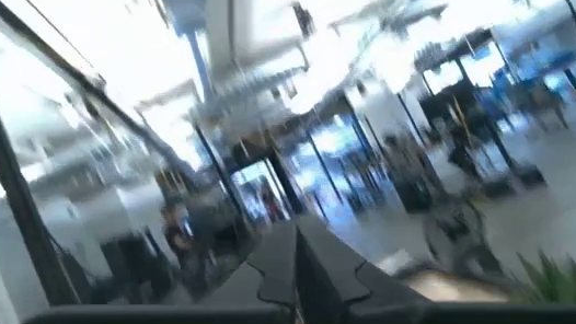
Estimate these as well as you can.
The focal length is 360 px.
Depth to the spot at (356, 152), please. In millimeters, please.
approx. 4260 millimeters
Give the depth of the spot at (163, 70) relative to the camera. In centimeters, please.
approx. 299.1 centimeters
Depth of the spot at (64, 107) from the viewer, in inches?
approx. 110.9 inches
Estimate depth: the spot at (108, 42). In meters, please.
approx. 2.515 meters
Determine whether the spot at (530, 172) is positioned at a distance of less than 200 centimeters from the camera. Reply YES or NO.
NO
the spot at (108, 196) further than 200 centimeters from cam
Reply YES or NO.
YES
